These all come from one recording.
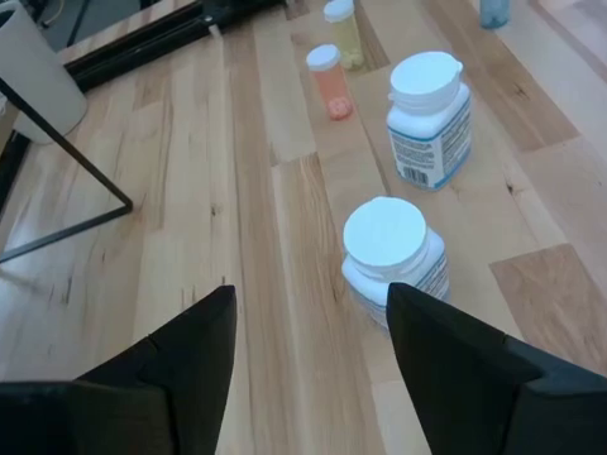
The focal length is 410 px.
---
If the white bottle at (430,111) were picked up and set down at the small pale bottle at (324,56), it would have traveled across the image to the left.
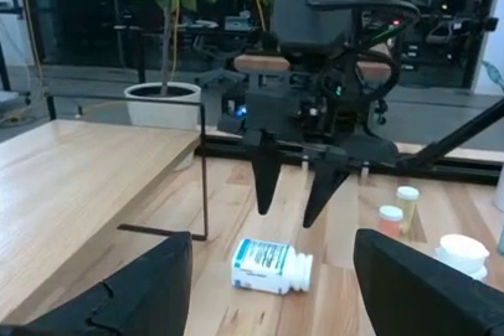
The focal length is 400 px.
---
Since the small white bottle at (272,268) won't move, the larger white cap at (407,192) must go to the left in the image to meet it.
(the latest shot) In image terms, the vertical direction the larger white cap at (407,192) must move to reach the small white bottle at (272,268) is down.
